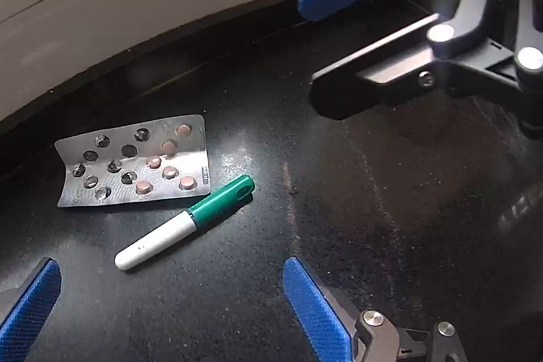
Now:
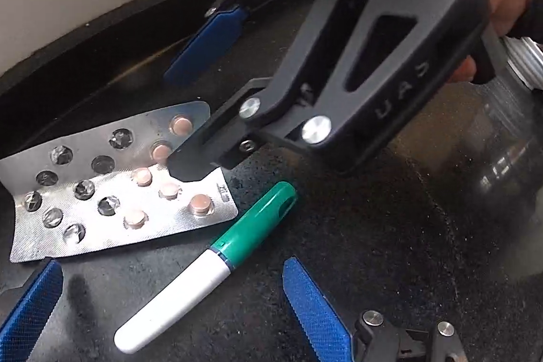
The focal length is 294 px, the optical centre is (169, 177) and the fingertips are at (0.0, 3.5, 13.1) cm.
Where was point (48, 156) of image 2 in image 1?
[93, 141]
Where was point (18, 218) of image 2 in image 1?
[67, 180]
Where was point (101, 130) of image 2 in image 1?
[131, 128]
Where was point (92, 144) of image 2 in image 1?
[123, 136]
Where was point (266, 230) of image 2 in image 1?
[226, 204]
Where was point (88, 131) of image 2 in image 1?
[122, 127]
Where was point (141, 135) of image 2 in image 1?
[156, 134]
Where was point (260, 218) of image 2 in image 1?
[223, 195]
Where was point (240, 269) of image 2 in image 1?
[205, 230]
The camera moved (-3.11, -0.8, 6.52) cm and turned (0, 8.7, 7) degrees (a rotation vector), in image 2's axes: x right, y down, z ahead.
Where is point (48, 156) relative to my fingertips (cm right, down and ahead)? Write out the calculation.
In image 1: (93, 141)
Lens distortion: small
With the camera's turn undone = (93, 141) rotated by (0, -8.7, -7) degrees = (39, 152)
Disparity in x = 39 - 48 = -9 px, too small to triangulate
Depth ≈ 13.3 cm
Right of the camera ≈ -5.8 cm
Down from the camera ≈ -1.0 cm
From the fingertips = (right, down, depth) - fingertips = (-5.8, -1.0, 13.3) - (0.0, 3.5, 13.1) = (-5.8, -4.5, 0.2) cm
Is that point where the fingertips would close? no
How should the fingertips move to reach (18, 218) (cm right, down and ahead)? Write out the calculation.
In image 1: (67, 180)
Lens distortion: too large to triangulate
Depth ≈ 13.8 cm
Right of the camera ≈ -7.9 cm
Down from the camera ≈ 2.1 cm
From the fingertips = (right, down, depth) - fingertips = (-7.9, 2.1, 13.8) - (0.0, 3.5, 13.1) = (-7.9, -1.4, 0.7) cm
Is that point where the fingertips would close? no
